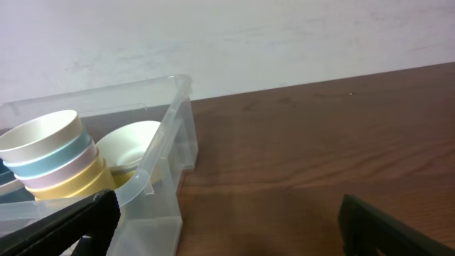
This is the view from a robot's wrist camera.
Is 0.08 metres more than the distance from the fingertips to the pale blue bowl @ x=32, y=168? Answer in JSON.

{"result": false}

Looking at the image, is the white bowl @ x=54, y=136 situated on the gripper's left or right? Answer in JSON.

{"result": "left"}

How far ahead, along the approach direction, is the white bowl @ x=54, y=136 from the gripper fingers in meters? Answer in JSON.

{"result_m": 0.109}

